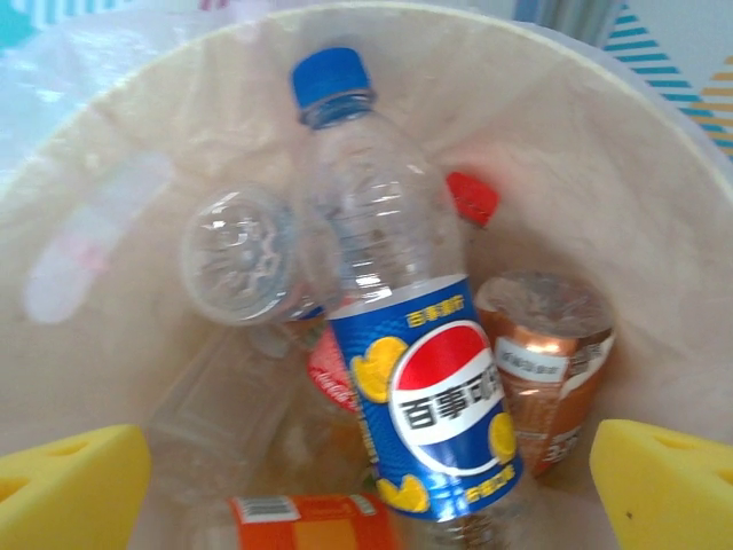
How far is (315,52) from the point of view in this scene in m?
0.176

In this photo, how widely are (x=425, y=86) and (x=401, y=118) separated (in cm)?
1.8

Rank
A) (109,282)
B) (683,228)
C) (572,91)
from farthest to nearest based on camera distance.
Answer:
(109,282) > (572,91) > (683,228)

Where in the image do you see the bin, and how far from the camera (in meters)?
[640, 195], 0.150 meters

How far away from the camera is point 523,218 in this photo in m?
0.216

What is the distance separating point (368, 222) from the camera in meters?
0.162

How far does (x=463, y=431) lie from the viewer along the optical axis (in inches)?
5.80

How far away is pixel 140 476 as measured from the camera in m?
0.091

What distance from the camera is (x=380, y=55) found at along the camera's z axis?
0.173 meters

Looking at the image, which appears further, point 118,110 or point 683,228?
point 118,110

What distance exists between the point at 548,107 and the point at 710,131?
0.605ft

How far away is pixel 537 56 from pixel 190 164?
149mm

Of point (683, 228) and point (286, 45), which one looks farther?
point (286, 45)

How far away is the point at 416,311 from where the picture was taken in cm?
15.3

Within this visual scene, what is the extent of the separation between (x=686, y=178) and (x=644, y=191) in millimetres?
20

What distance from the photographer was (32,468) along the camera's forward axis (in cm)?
7.1

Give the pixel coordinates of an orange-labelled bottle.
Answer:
[305,521]

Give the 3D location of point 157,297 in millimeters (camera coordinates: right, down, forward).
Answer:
(-100, 10, 220)

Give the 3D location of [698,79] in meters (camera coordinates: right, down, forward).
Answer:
(0.209, -0.122, 0.276)
